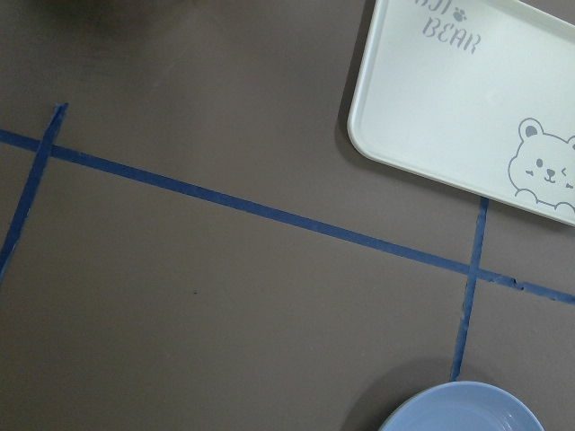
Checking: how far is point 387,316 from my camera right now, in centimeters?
Roughly 39 cm from the viewpoint.
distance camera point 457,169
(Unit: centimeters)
Roughly 42 cm from the viewpoint.
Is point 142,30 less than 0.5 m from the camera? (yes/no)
yes
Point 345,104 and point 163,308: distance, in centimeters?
25 cm
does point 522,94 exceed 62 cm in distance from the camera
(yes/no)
no
